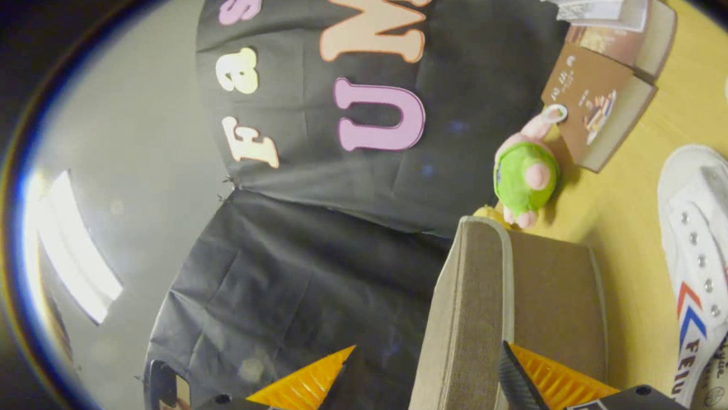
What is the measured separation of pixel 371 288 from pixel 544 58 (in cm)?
102.0

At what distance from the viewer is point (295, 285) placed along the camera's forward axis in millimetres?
980

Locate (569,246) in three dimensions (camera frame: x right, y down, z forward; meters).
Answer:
(0.221, 0.045, 0.230)

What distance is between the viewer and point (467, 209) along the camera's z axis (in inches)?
38.75

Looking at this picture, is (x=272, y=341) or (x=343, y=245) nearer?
(x=272, y=341)

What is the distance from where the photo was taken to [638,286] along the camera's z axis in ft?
0.449

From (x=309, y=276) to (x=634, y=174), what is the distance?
3.383ft

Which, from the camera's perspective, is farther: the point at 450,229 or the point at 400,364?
the point at 450,229

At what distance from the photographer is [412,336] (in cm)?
77.0

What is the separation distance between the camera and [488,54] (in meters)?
0.576

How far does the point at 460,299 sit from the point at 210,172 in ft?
5.829

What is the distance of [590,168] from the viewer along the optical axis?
25.7 centimetres

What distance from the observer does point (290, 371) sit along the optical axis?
2.349 feet

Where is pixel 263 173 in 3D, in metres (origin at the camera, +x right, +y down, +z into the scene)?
(-0.544, -0.203, 1.377)

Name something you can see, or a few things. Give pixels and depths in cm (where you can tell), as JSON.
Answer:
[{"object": "white canvas shoes", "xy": [711, 268]}, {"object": "green-pink plush toy", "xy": [525, 177], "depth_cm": 34.5}, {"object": "beige fabric storage box lid", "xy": [469, 333], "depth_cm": 16.1}]

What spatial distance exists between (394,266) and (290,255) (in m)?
0.441

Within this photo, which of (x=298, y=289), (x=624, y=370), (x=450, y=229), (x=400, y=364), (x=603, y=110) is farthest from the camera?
(x=450, y=229)

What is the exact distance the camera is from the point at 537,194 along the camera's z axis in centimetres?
35.9
